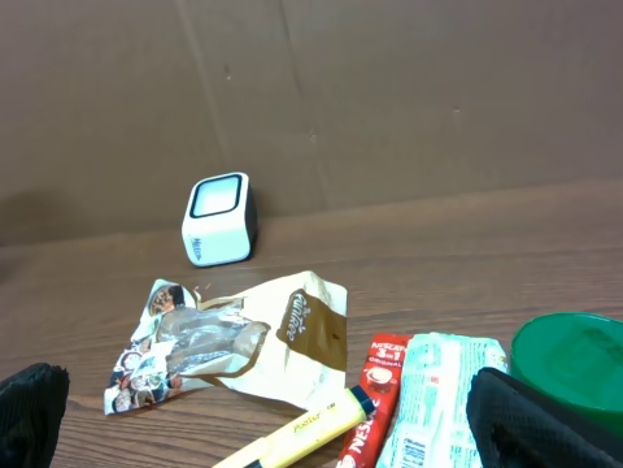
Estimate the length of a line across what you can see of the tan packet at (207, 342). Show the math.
Physical size ≈ 20.7 cm
Edge pixels: (128, 345), (345, 339)
Size in pixels = √((345 - 128)² + (345 - 339)²) = 217 px
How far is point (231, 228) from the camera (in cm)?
54.3
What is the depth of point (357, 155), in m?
0.60
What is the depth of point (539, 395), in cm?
7.6
